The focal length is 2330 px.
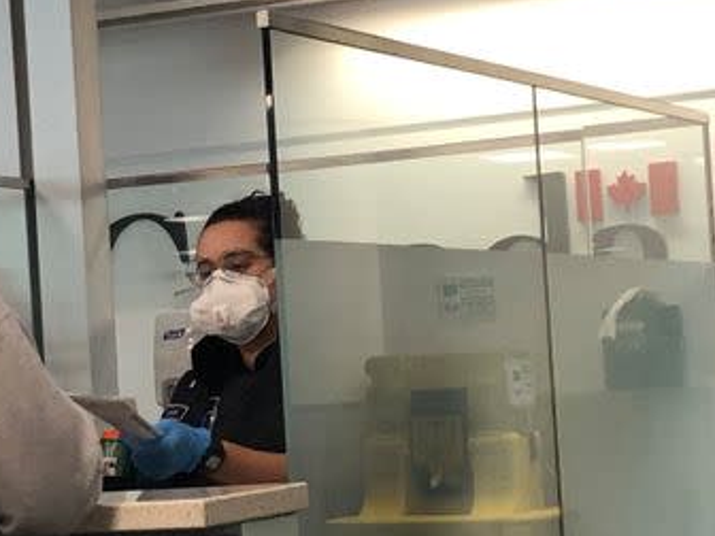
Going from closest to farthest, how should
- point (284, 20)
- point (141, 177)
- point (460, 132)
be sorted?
1. point (284, 20)
2. point (460, 132)
3. point (141, 177)

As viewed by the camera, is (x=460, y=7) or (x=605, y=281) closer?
(x=605, y=281)

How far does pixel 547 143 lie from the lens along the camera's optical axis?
4240 mm

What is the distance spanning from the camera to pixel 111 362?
4616mm

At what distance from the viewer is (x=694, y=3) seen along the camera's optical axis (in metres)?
7.38

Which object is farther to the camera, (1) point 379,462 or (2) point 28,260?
(2) point 28,260

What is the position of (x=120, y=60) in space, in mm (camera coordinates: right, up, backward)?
(-846, 740, -8265)

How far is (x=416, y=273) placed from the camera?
3.70m

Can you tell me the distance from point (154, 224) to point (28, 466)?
586 cm

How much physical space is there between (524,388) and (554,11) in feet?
12.2

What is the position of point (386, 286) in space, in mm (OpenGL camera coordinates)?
(44, -28, -3596)

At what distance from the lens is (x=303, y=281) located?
11.0 ft

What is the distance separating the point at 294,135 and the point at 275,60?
0.41ft

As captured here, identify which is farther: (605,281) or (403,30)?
(403,30)

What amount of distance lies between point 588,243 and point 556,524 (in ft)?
1.90

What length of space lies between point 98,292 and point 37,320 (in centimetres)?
14

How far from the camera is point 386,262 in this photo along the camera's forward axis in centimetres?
360

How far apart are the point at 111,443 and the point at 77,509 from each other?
27.0 inches

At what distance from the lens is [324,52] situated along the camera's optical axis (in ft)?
11.2

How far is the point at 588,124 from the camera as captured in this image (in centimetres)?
447

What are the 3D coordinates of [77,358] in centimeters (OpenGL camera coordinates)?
(-55, -18, -454)

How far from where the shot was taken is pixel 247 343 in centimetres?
392

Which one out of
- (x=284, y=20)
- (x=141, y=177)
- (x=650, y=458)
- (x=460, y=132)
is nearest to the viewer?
(x=284, y=20)
